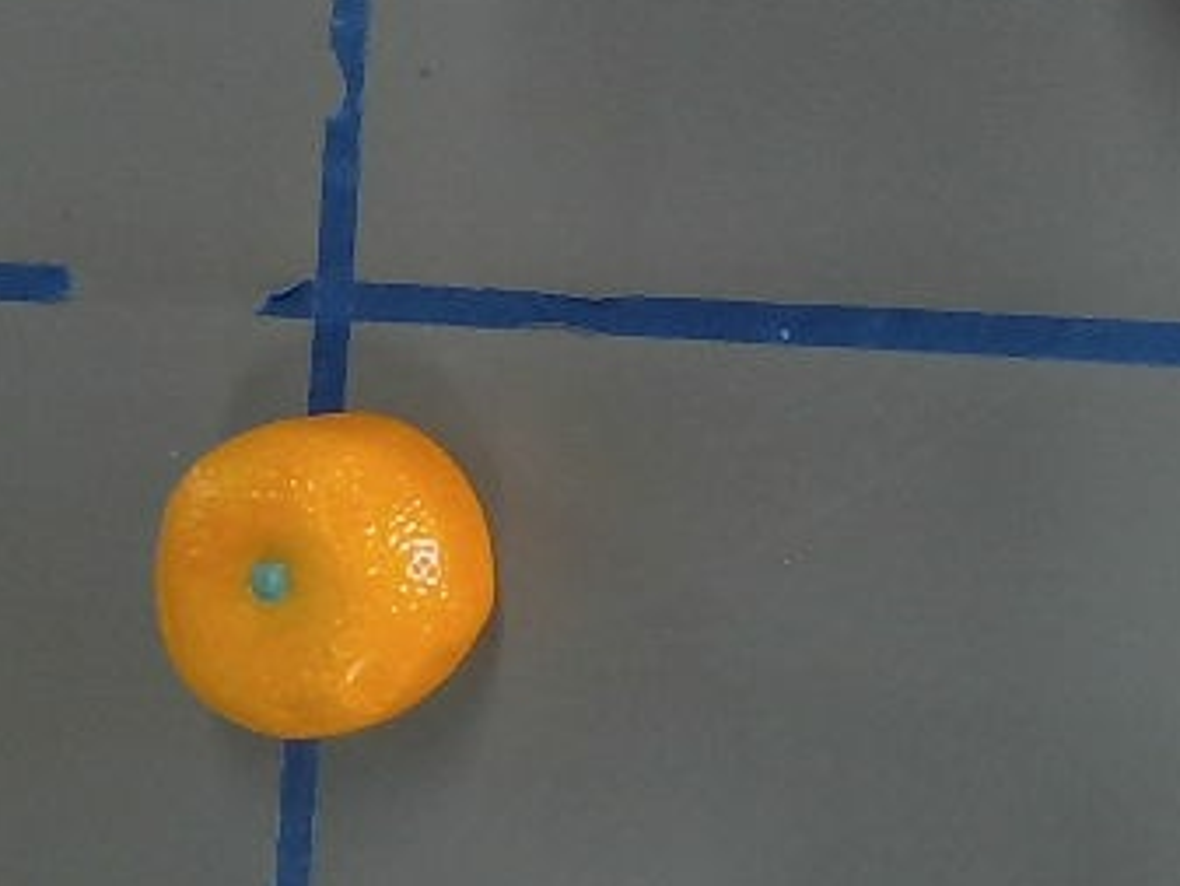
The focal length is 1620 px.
1. will need to grip the orange at (x=323, y=555), how wide is it
Give it in mm. Format: JSON
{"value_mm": 72}
2. Depth estimate for the orange at (x=323, y=555), please. Give it in mm. Format: JSON
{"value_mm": 344}
